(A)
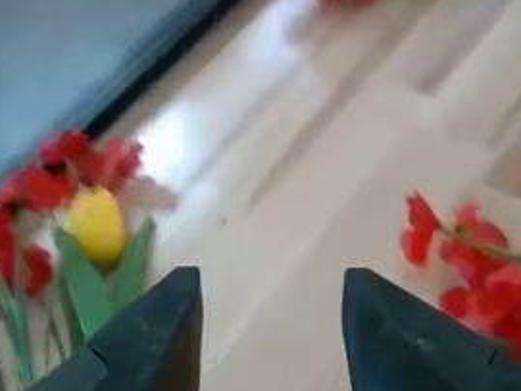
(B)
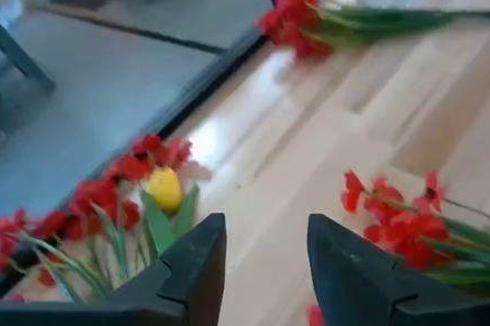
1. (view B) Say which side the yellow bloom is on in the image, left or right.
Left.
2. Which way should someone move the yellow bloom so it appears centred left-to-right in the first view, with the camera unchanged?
Right.
